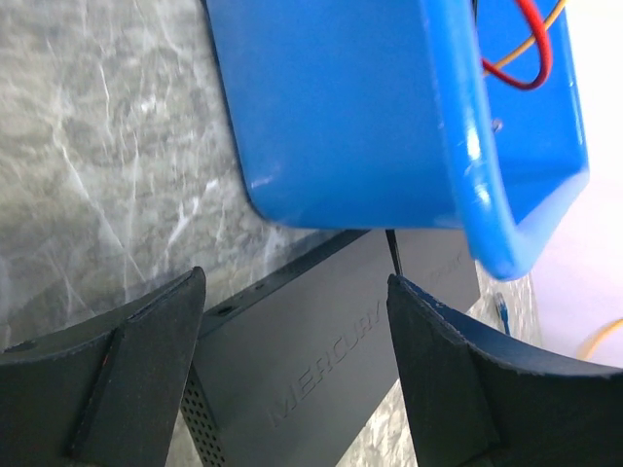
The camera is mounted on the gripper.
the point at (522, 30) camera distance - 0.393 metres
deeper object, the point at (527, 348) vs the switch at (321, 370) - the switch at (321, 370)
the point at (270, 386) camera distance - 0.168 metres
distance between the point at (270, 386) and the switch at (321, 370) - 0.036 metres
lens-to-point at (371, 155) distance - 0.130 metres
